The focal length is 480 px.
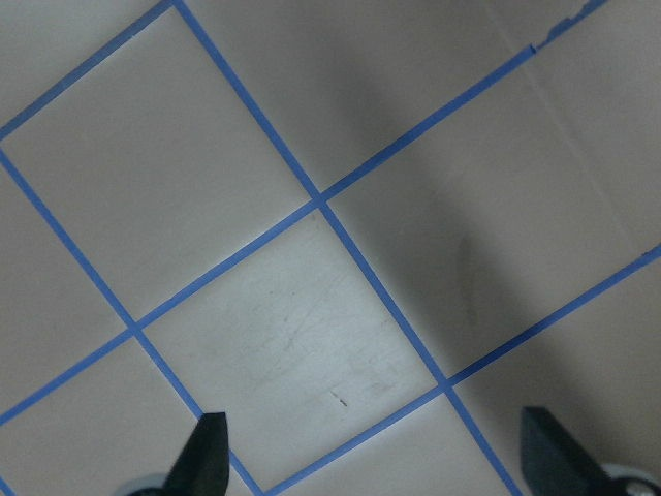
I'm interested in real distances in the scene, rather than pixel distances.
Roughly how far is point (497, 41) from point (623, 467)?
0.471 m

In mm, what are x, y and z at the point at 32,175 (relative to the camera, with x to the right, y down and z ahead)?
(-305, -76, 485)

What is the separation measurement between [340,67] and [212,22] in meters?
0.130

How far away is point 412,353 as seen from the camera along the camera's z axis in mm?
508

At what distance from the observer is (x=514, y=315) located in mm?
500

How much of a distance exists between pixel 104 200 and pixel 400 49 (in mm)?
331

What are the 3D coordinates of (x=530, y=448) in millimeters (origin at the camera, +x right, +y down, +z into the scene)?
(57, 58, 138)

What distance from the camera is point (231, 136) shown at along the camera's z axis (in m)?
0.477

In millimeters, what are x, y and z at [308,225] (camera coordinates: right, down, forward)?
(-25, -25, 489)

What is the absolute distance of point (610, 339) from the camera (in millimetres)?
502

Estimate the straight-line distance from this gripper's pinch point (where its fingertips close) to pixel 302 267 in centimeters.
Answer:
34.0

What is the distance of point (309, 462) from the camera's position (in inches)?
20.78

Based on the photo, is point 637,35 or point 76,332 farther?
point 76,332

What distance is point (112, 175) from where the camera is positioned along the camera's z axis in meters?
0.484

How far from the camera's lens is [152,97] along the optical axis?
47.2 centimetres

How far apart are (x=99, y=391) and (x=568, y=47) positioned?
0.596 m

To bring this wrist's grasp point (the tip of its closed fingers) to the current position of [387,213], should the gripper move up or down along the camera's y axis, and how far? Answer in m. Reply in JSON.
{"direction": "up", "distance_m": 0.094}

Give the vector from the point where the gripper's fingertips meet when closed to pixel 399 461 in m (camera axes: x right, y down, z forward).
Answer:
(0.060, 0.175, 0.366)

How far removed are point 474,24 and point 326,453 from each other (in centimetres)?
46.6

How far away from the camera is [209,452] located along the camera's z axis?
124 millimetres

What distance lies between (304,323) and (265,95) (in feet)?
0.770

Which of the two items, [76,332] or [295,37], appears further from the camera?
[76,332]

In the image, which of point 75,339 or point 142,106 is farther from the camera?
point 75,339

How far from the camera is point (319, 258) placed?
0.494 m

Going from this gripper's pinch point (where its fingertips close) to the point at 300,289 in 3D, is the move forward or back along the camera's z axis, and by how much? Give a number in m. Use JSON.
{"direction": "forward", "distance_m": 0.339}
